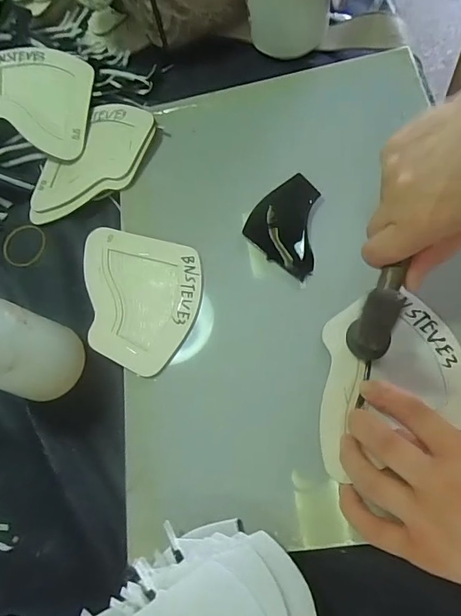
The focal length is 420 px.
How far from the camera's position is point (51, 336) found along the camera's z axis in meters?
0.318

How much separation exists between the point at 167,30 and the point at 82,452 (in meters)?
0.416

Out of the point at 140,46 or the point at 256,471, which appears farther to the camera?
the point at 140,46

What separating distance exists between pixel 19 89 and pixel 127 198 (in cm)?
17.5

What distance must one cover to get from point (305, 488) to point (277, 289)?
148mm

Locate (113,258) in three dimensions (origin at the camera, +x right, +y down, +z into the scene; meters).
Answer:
(-0.102, -0.043, 0.372)

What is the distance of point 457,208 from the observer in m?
0.232

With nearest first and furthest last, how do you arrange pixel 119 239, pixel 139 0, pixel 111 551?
pixel 111 551
pixel 119 239
pixel 139 0

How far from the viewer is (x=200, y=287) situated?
1.127 ft

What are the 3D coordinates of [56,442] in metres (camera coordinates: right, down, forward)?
(-0.141, 0.109, 0.344)

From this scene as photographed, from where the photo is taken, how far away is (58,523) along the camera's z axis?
0.321 m

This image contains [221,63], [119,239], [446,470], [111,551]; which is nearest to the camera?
[446,470]

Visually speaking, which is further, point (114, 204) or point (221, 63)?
point (221, 63)

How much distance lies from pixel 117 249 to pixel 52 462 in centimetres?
18.3

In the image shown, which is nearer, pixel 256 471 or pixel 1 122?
pixel 256 471

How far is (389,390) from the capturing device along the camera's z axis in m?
0.272

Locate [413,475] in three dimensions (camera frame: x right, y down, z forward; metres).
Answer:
(0.101, 0.093, 0.229)

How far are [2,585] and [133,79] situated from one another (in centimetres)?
47.3

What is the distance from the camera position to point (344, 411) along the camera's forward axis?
0.289m

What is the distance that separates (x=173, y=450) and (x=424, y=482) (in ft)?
0.567

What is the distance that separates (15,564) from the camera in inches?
12.44

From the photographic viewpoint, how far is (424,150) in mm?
246

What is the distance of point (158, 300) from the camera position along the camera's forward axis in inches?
13.76
